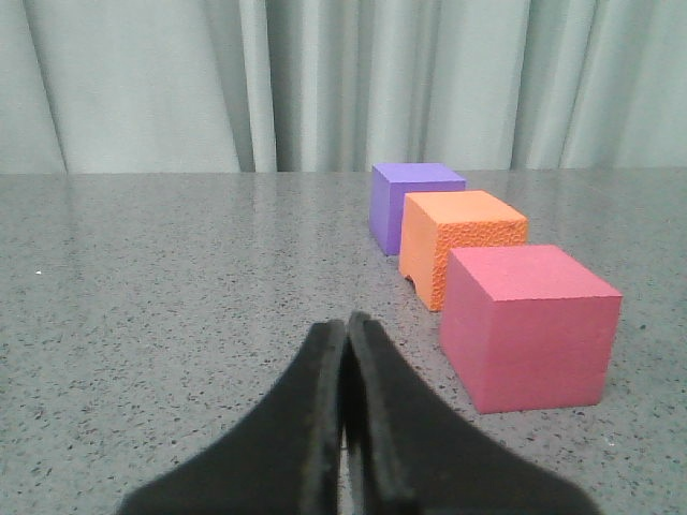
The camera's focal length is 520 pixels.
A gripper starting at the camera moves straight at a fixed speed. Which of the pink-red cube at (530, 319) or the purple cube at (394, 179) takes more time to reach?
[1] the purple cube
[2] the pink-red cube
1

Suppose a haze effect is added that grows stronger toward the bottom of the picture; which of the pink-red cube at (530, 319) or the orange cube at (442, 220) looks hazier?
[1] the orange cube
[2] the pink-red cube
2

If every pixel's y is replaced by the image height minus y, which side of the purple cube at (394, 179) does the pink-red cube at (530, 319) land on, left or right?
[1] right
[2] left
1

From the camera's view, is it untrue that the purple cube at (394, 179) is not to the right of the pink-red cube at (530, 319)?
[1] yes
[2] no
2

